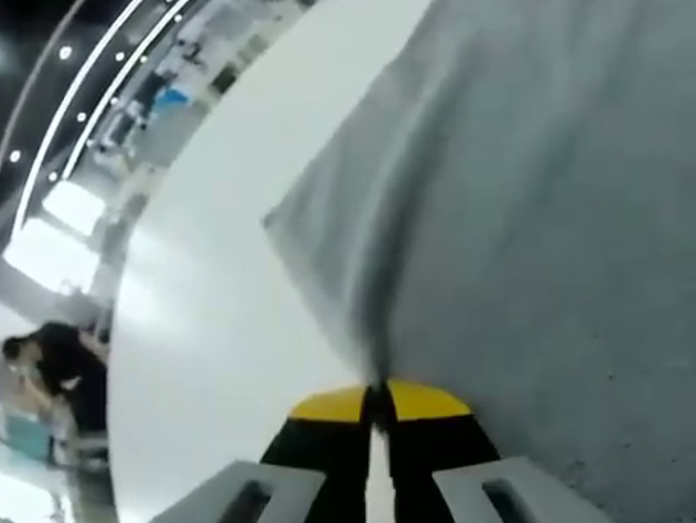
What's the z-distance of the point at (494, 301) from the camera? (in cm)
12 cm.
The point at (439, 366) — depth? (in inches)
5 in.
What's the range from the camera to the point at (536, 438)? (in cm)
8 cm.
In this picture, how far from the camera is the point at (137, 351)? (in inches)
16 in.
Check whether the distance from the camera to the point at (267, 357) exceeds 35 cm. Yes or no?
No.
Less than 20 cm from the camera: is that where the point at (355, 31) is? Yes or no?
No.
